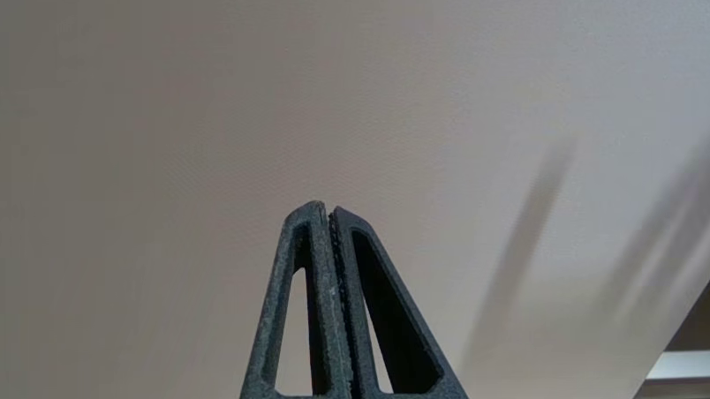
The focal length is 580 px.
Looking through the camera, the point at (543, 389) is about 74.3 centimeters away.
Measured from the camera, the point at (1, 361) is 56.0 centimeters away.
Looking through the camera, the point at (142, 79) is about 41.6 centimeters away.
